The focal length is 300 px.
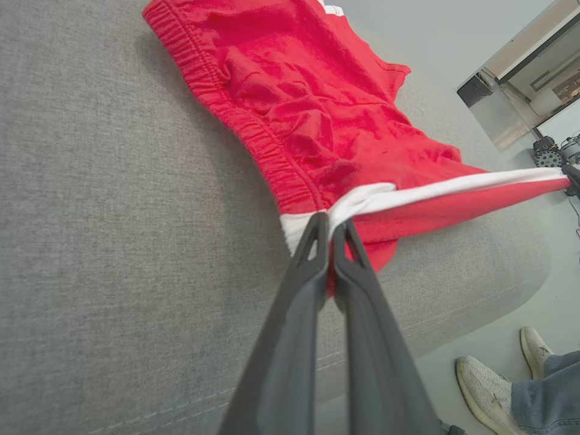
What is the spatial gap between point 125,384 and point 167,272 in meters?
0.044

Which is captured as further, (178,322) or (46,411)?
(178,322)

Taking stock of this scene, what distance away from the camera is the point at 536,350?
782 mm

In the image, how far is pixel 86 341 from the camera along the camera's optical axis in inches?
4.53

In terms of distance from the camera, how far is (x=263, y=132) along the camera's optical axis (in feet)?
0.490

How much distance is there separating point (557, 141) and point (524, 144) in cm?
68.5

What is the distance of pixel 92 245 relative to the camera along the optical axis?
125 millimetres

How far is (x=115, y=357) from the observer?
118 millimetres

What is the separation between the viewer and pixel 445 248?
0.263 meters

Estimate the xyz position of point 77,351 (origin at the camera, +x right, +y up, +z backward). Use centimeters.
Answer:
(-7.7, -4.8, -11.3)

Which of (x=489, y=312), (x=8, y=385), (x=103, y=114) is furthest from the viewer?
(x=489, y=312)

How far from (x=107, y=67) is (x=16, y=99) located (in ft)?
0.147

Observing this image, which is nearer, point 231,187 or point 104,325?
point 104,325

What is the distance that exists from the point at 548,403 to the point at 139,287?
31.55 inches

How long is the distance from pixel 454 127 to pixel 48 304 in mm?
490

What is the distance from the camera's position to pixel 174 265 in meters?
0.138

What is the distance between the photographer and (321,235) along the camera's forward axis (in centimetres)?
9.0

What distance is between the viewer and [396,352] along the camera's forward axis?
0.192 feet

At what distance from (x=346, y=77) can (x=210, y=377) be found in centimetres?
24.9

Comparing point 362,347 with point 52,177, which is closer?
point 362,347

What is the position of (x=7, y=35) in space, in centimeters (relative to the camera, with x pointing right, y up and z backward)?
(-13.0, 8.3, -13.6)

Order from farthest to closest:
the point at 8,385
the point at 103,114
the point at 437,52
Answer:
the point at 437,52 > the point at 103,114 > the point at 8,385

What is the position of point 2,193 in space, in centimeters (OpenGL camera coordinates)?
(-10.7, 0.9, -11.5)
